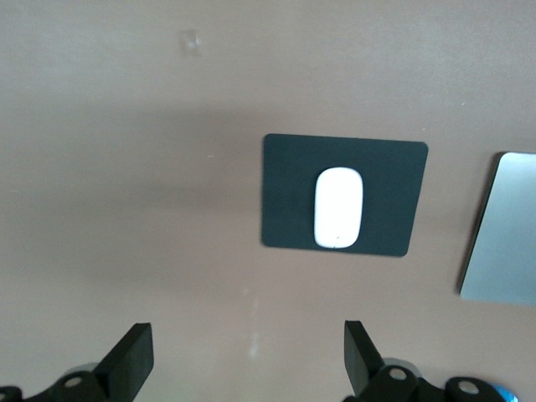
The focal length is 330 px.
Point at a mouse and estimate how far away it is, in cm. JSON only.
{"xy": [339, 184], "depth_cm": 42.2}
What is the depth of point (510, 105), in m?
0.371
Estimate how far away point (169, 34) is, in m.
0.379
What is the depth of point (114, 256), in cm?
50.2
